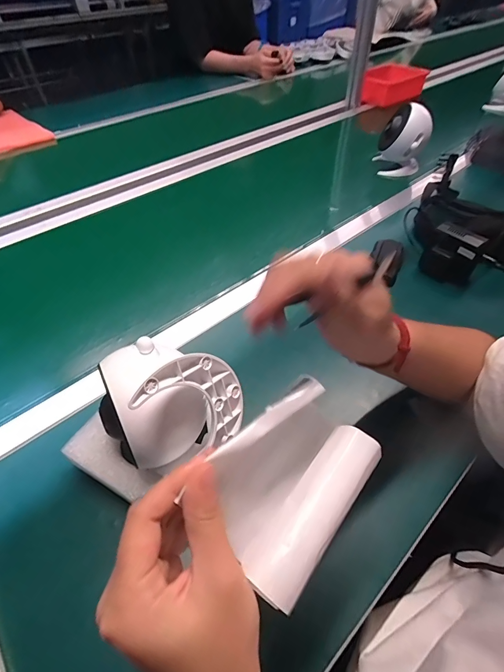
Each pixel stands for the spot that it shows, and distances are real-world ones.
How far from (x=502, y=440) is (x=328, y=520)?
0.21 meters

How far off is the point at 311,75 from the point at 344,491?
2046 mm

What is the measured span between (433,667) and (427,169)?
3.005 feet

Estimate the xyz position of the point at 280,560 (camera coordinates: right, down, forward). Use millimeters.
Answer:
(15, 121, 184)

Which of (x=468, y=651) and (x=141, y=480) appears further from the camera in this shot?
(x=141, y=480)

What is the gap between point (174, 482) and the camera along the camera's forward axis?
0.18 m

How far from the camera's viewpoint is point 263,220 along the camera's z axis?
1.18 meters

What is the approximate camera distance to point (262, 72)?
1384mm

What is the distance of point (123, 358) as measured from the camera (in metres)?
0.31

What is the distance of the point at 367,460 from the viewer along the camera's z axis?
0.21 m

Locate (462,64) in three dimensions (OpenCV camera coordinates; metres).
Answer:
(0.966, -1.244, 1.561)

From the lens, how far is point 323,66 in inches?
64.80

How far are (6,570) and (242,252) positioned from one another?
1.05 m

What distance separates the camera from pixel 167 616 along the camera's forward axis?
0.15m

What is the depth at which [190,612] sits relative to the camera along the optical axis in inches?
6.07

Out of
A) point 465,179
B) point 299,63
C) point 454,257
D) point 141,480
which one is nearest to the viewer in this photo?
point 141,480

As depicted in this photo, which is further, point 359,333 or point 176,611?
point 359,333

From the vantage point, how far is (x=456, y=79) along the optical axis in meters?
1.64

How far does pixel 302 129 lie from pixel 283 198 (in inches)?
8.10

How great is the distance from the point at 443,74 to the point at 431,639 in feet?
6.29

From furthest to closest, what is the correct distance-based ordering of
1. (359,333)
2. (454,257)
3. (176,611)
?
(454,257) > (359,333) > (176,611)

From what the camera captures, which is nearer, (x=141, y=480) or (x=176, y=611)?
(x=176, y=611)

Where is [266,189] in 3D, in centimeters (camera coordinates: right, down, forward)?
(4.7, -47.0, 109.5)
